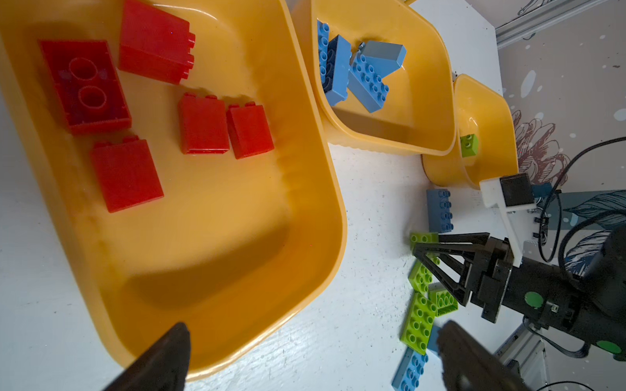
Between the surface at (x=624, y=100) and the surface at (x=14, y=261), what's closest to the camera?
The surface at (x=14, y=261).
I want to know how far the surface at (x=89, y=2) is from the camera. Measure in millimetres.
Around 170 mm.
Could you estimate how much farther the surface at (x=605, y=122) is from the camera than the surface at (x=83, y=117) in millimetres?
Around 425 mm.
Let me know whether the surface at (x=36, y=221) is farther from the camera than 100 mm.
Yes.
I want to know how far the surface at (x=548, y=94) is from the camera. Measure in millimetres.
Around 659 mm.
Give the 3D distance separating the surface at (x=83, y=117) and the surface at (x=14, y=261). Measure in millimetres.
Around 85 mm.
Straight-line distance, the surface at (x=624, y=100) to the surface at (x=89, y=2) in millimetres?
Around 910 mm.
